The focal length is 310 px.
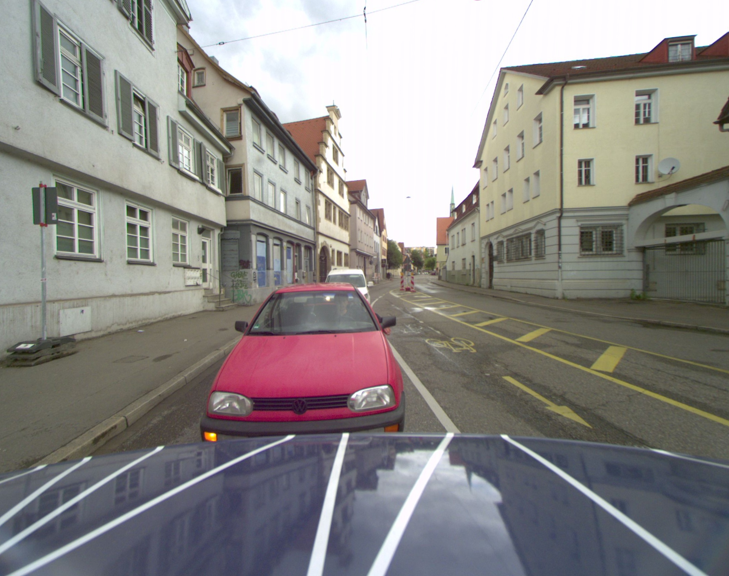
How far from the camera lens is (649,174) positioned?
15673 mm

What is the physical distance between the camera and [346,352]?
3042mm

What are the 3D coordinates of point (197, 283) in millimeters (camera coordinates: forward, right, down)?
(11216, -6307, -160)

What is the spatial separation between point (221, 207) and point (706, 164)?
22.3 m

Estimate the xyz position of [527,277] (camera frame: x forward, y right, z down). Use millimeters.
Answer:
(19539, 9827, -658)

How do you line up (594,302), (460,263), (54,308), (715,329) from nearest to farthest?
(54,308), (715,329), (594,302), (460,263)

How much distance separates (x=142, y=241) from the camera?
841cm

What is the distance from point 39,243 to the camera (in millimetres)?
5403

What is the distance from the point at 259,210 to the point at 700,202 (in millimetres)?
18069

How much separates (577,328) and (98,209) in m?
13.0

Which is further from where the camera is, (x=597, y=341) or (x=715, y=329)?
(x=715, y=329)

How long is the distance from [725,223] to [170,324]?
19189 mm

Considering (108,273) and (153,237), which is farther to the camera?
(153,237)

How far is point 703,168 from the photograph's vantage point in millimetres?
15302

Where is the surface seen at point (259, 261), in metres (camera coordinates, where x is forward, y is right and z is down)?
(15.03, -5.29, -1.33)

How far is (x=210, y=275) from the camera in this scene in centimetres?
1273

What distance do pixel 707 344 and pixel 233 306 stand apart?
14.2 m

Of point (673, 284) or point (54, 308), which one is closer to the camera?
point (54, 308)

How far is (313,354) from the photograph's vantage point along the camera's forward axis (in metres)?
2.95

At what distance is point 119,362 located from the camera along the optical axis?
541 cm

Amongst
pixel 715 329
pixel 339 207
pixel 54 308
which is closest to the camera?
pixel 54 308

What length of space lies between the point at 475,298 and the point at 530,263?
3802 millimetres

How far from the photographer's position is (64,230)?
19.4 ft
